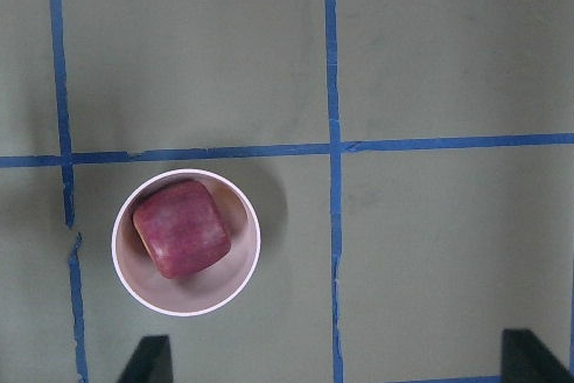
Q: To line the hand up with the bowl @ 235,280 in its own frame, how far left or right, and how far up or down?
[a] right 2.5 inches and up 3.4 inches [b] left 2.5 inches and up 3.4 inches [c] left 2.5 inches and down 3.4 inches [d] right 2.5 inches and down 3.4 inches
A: [c]
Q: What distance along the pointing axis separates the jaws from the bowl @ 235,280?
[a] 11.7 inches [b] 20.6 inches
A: [a]
